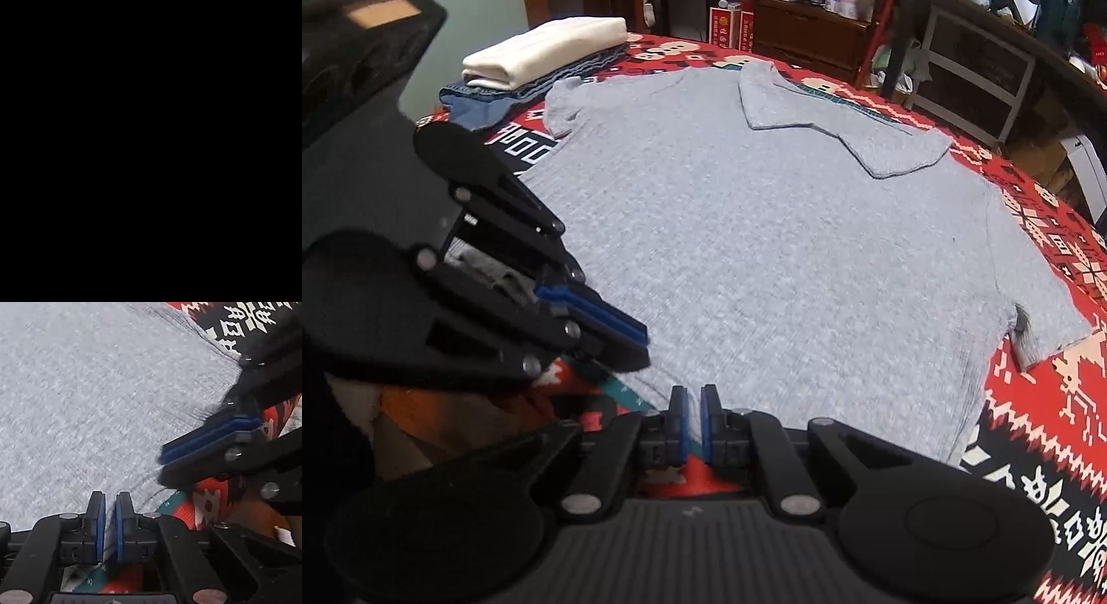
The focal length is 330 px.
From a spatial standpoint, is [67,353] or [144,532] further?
[67,353]

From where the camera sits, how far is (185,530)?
0.10 m

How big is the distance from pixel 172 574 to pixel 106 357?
0.19 meters

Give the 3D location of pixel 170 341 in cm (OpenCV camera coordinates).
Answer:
(1.7, -9.4, 26.9)

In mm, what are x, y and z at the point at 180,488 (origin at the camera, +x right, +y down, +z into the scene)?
(17, 21, 191)

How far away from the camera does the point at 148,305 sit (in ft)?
0.94

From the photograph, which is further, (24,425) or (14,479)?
(24,425)

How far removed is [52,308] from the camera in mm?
268

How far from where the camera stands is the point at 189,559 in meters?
0.08

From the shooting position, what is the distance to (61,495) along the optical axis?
0.17m

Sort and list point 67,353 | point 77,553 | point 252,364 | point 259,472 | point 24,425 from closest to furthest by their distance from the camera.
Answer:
point 77,553
point 259,472
point 252,364
point 24,425
point 67,353

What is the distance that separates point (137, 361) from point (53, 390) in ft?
0.23

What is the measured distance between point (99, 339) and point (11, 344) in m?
0.07

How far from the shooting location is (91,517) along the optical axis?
127 millimetres

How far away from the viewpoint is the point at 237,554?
0.09 m

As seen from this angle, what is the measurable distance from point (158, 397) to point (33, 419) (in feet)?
0.28

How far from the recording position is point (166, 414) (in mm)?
220

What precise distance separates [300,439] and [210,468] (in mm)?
54

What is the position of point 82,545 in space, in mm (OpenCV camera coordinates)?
(-23, 32, 109)

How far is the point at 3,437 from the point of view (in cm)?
18.6

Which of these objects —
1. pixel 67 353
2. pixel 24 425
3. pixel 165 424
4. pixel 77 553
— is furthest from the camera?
pixel 67 353

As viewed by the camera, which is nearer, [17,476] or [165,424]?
[17,476]
